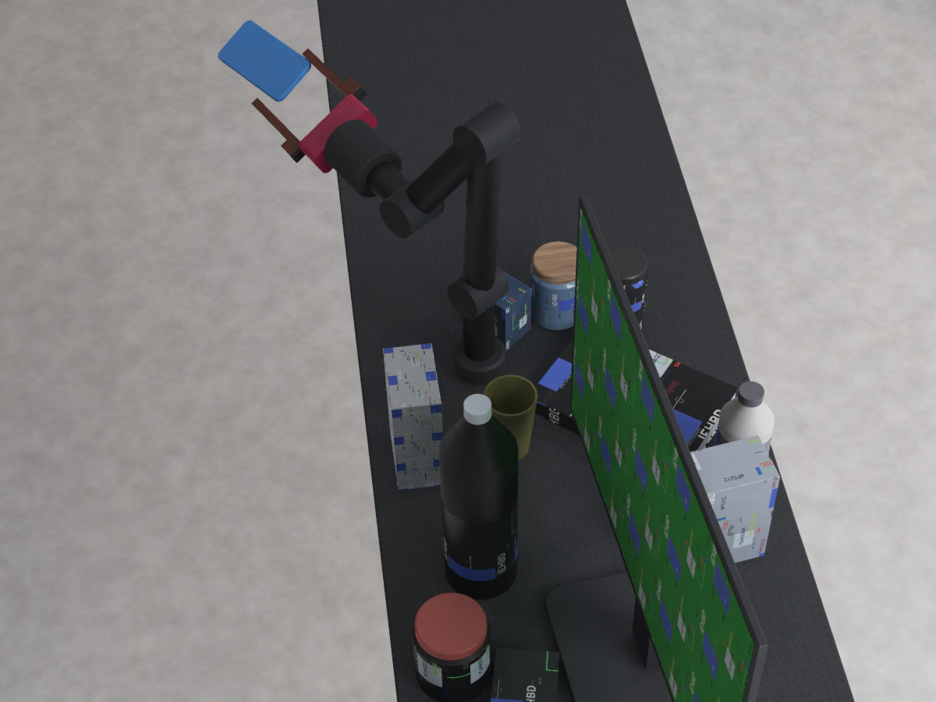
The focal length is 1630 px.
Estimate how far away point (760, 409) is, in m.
1.943
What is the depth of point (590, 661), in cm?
187.3
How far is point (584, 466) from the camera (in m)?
2.074
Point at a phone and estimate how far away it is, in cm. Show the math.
Location: (264, 61)
Opposite edges: (249, 81), (279, 40)
Size in pixels = √((279 − 249)² + (81 − 40)²) = 51 px
Physical size ≈ 6.9 cm
Depth = focal length × physical size / size in pixels = 1630 × 6.9 / 51 = 220.5 cm
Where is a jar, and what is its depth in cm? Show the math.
Location: (553, 285)
Opposite edges: (553, 242), (553, 329)
Size in pixels = 329 − 242 = 87 px
Physical size ≈ 12.0 cm
Depth = focal length × physical size / size in pixels = 1630 × 12.0 / 87 = 224.8 cm
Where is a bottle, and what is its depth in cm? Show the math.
Location: (480, 502)
Opposite edges: (441, 496), (517, 496)
Size in pixels = 517 − 441 = 76 px
Physical size ≈ 8.5 cm
Depth = focal length × physical size / size in pixels = 1630 × 8.5 / 76 = 182.3 cm
